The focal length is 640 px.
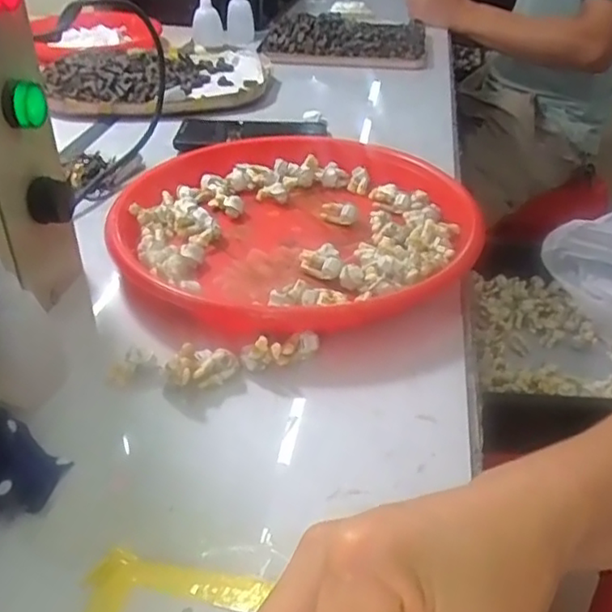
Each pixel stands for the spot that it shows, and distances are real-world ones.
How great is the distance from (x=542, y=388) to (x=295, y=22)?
2.336ft

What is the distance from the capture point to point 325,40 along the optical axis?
99.7 cm

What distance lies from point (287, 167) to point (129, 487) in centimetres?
38.2

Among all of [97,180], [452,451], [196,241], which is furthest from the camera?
[97,180]

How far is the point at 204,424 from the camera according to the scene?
0.37 metres

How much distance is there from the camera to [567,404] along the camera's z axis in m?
0.60

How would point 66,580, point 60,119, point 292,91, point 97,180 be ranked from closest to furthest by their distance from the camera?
point 66,580 < point 97,180 < point 60,119 < point 292,91

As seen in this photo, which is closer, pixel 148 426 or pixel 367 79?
pixel 148 426

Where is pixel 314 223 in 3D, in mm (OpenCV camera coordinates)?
(8, -73, 568)

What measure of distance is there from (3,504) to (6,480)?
0.01m

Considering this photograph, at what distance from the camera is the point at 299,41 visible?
39.69 inches

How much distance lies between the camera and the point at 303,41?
1.00 meters

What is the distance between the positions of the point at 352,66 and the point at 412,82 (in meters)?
0.10

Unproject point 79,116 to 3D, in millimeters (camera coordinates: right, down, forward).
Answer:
(-274, -229, 775)

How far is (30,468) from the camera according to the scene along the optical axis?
33.2 cm

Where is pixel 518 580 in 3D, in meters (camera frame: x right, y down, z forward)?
(0.062, 0.081, 0.188)

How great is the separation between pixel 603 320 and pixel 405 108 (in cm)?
37.9

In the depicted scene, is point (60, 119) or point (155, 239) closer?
point (155, 239)

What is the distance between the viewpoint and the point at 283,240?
53.7cm

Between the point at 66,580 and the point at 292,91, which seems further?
the point at 292,91

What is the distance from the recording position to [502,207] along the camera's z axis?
1260 mm

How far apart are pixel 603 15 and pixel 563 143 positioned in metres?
0.25

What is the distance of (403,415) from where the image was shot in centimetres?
38.4
